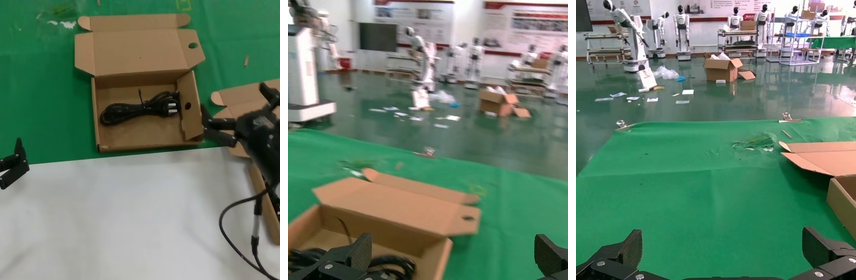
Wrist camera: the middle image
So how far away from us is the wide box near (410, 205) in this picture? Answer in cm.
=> 47.0
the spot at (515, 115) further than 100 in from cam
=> yes
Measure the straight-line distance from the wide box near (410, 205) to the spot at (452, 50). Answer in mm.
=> 5771
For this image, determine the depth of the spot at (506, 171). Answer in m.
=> 0.681
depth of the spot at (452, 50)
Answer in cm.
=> 569.2
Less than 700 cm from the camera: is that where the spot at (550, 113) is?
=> yes
